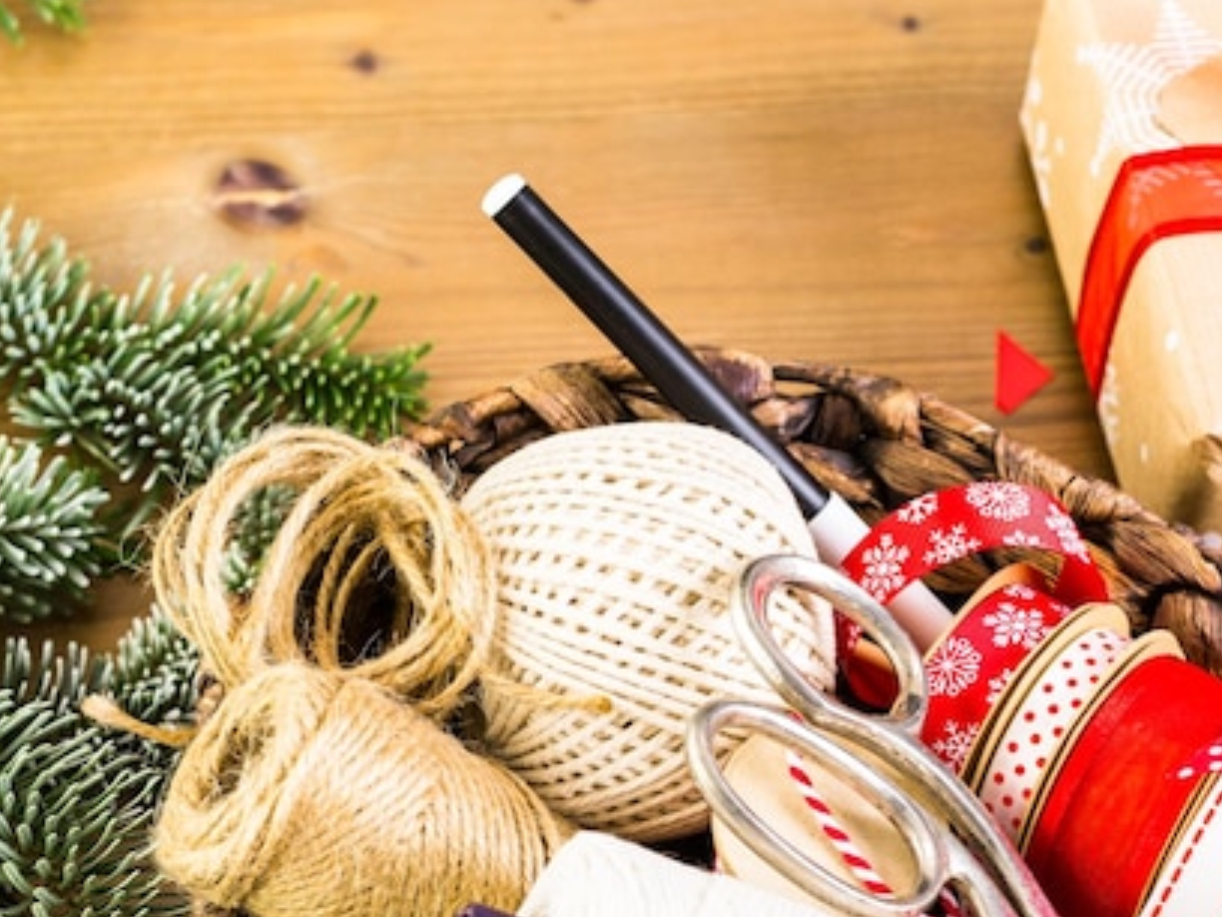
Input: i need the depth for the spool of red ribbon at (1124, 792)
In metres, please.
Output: approx. 0.486 metres
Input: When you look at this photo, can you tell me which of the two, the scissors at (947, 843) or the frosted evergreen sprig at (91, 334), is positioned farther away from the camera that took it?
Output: the frosted evergreen sprig
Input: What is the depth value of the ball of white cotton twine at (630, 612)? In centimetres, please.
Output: approx. 48.9 centimetres
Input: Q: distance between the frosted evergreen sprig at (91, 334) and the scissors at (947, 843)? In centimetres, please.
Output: approx. 22.4 centimetres
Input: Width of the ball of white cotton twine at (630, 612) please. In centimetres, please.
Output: approx. 7.6 centimetres
